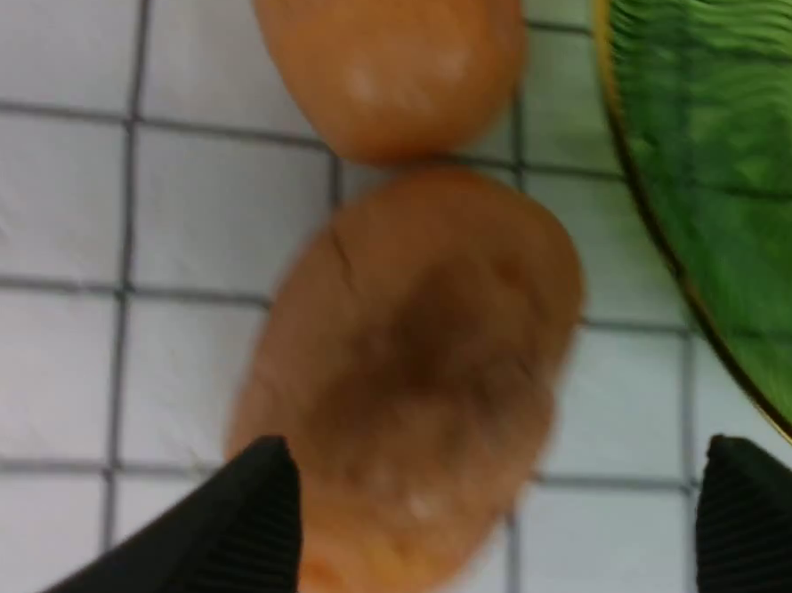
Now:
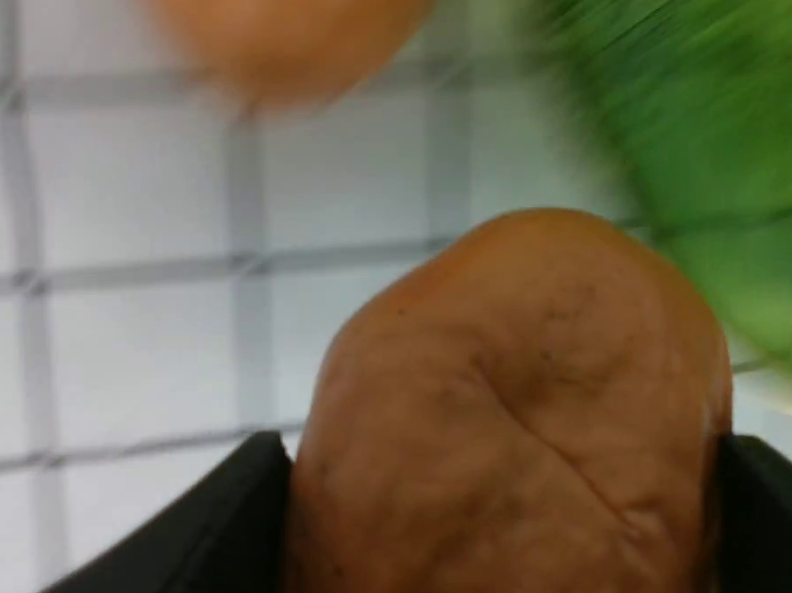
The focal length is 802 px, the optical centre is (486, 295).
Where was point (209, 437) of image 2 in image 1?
hidden
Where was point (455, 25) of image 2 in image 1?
[526, 144]
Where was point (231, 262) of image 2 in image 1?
hidden
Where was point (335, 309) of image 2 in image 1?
hidden
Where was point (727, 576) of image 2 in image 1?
on the gripper
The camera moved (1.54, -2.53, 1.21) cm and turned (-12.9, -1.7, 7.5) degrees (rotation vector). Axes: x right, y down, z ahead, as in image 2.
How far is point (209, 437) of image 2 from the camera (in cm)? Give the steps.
In image 1: hidden, so can't triangulate
Depth by eye ≈ 18.9 cm
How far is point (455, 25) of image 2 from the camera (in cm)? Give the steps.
In image 1: (526, 144)
Lens distortion: small
With the camera's turn undone = (526, 144) rotated by (12.9, 1.7, -7.5) degrees = (520, -61)
Shift in y = -61 − 25 = -86 px
Pixels from centre = -61 − 295 = -356 px
Depth = (focal length × move down − pixels from centre × move ahead) ÷ shift = (802 × (-2.53) − (-356) × 1.21) ÷ (-86) = (-2029.06 − (-430.76)) ÷ (-86) = -1598.3 ÷ (-86) = 18.6 cm
